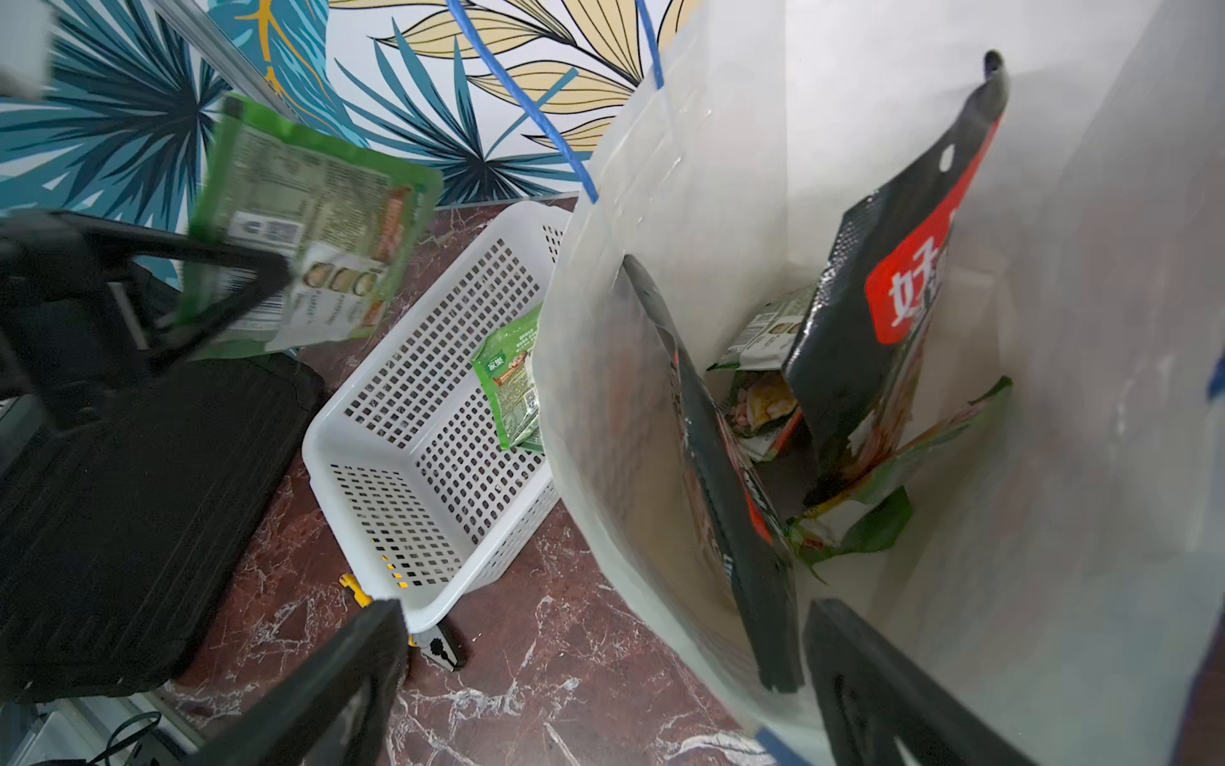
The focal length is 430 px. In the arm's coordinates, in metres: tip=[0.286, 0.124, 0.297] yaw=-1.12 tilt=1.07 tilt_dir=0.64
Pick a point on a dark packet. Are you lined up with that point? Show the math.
Dark packet: pixel (742, 533)
Going straight down, the gripper lands at: (730, 662)
Gap right in the image ≈ 0.031 m
Gap up in the image ≈ 0.026 m
Image right, in the arm's axes = (cos(yaw), sin(yaw)) = (cos(-1.12), sin(-1.12)) = (0.436, -0.900)
Image up, in the arm's axes = (-sin(yaw), cos(yaw)) = (0.900, 0.436)
Move = gap right × image right + gap up × image up = 0.031 × (0.436, -0.900) + 0.026 × (0.900, 0.436) = (0.037, -0.017) m
Goal = tip + move = (0.286, 0.124) + (0.037, -0.017) = (0.323, 0.107) m
Distance to move = √(0.037² + (-0.017)²) = 0.041 m
Lined up (within 0.02 m)? 0.041 ≥ 0.02, so no
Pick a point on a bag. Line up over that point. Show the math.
Bag: pixel (1044, 588)
Going straight down, the gripper lands at: (730, 662)
Gap right in the image ≈ 0.117 m
Gap up in the image ≈ 0.013 m
Image right, in the arm's axes = (cos(yaw), sin(yaw)) = (cos(-1.12), sin(-1.12)) = (0.436, -0.900)
Image up, in the arm's axes = (-sin(yaw), cos(yaw)) = (0.900, 0.436)
Move = gap right × image right + gap up × image up = 0.117 × (0.436, -0.900) + 0.013 × (0.900, 0.436) = (0.063, -0.100) m
Goal = tip + move = (0.286, 0.124) + (0.063, -0.100) = (0.349, 0.024) m
Distance to move = √(0.063² + (-0.100)²) = 0.118 m
Lined up before the move (within 0.02 m)? 0.118 ≥ 0.02, so no
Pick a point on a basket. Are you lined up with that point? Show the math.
Basket: pixel (436, 506)
Going straight down, the gripper lands at: (730, 662)
Gap right in the image ≈ -0.289 m
Gap up in the image ≈ 0.134 m
Image right, in the arm's axes = (cos(yaw), sin(yaw)) = (cos(-1.12), sin(-1.12)) = (0.436, -0.900)
Image up, in the arm's axes = (-sin(yaw), cos(yaw)) = (0.900, 0.436)
Move = gap right × image right + gap up × image up = -0.289 × (0.436, -0.900) + 0.134 × (0.900, 0.436) = (-0.005, 0.319) m
Goal = tip + move = (0.286, 0.124) + (-0.005, 0.319) = (0.281, 0.443) m
Distance to move = √((-0.005)² + 0.319²) = 0.319 m
Lined up (within 0.02 m)? 0.319 ≥ 0.02, so no
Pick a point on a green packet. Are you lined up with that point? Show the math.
Green packet: pixel (304, 195)
Going straight down, the gripper lands at: (730, 662)
Gap right in the image ≈ -0.161 m
Gap up in the image ≈ 0.188 m
Image right, in the arm's axes = (cos(yaw), sin(yaw)) = (cos(-1.12), sin(-1.12)) = (0.436, -0.900)
Image up, in the arm's axes = (-sin(yaw), cos(yaw)) = (0.900, 0.436)
Move = gap right × image right + gap up × image up = -0.161 × (0.436, -0.900) + 0.188 × (0.900, 0.436) = (0.099, 0.227) m
Goal = tip + move = (0.286, 0.124) + (0.099, 0.227) = (0.385, 0.351) m
Distance to move = √(0.099² + 0.227²) = 0.248 m
Lined up (within 0.02 m)? 0.248 ≥ 0.02, so no
